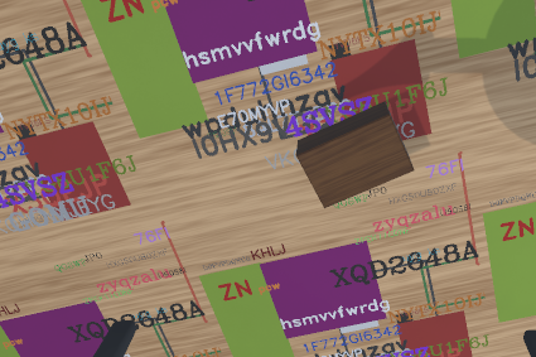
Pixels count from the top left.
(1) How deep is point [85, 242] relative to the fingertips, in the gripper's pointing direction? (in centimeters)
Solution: 12.0 centimetres
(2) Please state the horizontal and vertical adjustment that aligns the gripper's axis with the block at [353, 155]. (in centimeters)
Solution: 0.9 centimetres to the right; 0.7 centimetres up
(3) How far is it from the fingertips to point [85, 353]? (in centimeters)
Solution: 22.2 centimetres
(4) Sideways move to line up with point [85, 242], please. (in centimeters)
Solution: 12.8 centimetres to the left
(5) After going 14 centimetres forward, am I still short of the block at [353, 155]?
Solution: no
